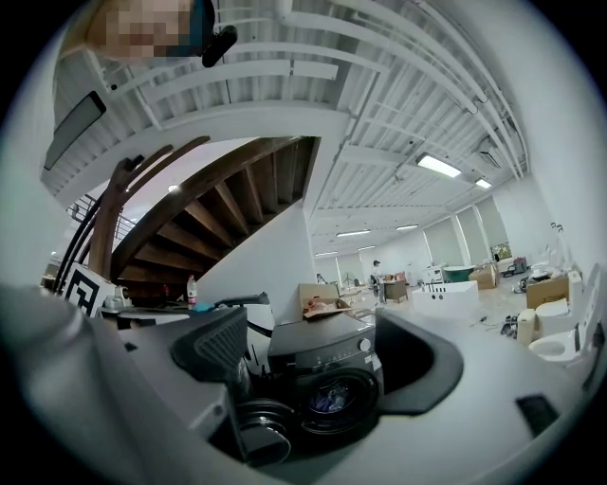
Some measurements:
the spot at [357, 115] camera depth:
93 centimetres
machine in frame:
Yes
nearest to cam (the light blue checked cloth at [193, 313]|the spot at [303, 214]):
Not in the image
